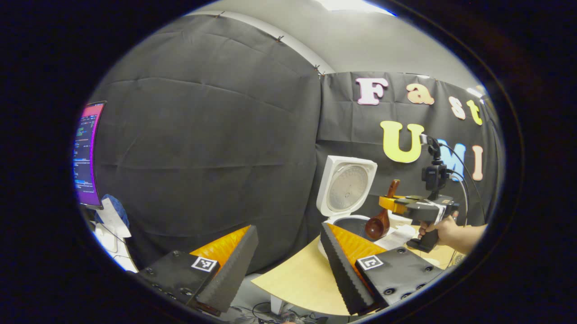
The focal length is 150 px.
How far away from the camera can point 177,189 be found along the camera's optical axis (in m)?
0.475

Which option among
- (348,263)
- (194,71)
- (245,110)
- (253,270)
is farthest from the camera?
(253,270)

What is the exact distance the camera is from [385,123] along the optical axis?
2.891ft

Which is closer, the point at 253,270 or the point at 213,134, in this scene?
the point at 213,134

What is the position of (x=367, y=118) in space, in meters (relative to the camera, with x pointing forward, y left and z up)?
(0.971, -0.623, 0.414)

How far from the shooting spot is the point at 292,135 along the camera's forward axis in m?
0.990

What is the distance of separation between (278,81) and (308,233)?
142.8 centimetres

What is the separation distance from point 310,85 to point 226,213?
51.18 inches

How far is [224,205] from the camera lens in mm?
662

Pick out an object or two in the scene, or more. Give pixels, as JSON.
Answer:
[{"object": "lit monitor", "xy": [86, 155]}, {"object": "wooden spoon", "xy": [377, 224]}]

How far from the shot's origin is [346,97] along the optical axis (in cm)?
108.7

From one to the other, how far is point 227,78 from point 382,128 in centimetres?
109.1

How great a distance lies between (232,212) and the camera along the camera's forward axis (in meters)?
0.702

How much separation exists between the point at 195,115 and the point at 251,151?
14.59 inches

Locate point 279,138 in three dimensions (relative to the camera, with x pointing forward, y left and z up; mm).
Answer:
(902, 64, 185)

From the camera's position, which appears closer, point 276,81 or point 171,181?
point 171,181

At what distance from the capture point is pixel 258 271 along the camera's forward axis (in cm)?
86.2

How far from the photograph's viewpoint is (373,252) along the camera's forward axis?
0.248 feet
